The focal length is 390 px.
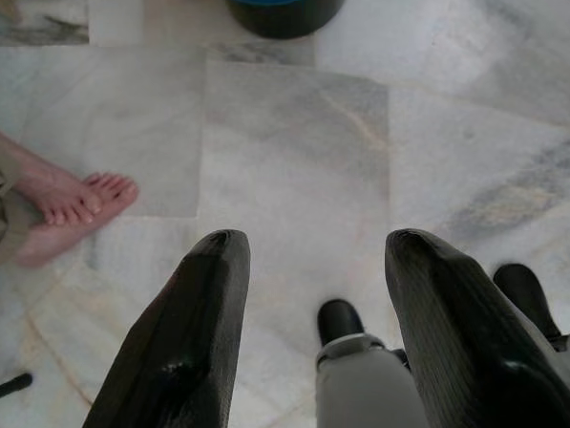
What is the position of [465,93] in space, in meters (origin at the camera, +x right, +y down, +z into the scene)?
(0.307, -0.206, 0.660)

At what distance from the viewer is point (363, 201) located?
65.2 centimetres

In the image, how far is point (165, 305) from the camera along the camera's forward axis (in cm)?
6.6

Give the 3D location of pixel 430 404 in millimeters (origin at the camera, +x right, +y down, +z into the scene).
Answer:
(29, 38, 77)

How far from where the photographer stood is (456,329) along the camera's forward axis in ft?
0.206

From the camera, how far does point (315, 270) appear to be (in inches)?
25.46

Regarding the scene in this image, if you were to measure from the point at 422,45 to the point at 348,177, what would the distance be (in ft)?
0.877

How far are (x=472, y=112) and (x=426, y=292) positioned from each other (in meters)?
0.674

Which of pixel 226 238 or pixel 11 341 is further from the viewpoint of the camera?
pixel 11 341

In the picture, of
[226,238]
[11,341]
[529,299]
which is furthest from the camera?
[11,341]

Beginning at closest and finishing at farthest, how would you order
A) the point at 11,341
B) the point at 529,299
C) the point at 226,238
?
the point at 226,238, the point at 529,299, the point at 11,341

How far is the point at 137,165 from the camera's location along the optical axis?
2.315 feet

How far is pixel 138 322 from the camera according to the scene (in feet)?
0.218

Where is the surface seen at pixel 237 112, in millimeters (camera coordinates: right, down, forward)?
(-85, -180, 695)

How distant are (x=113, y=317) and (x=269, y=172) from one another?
0.373 meters

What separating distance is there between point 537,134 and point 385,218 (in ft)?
0.949

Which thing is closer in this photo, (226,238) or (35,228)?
(226,238)

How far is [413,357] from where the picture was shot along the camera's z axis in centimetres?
8.6

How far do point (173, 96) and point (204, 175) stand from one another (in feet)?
0.524

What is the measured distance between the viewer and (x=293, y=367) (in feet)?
2.082

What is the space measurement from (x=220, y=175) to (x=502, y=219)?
0.477m

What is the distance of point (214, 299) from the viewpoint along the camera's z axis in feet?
0.220
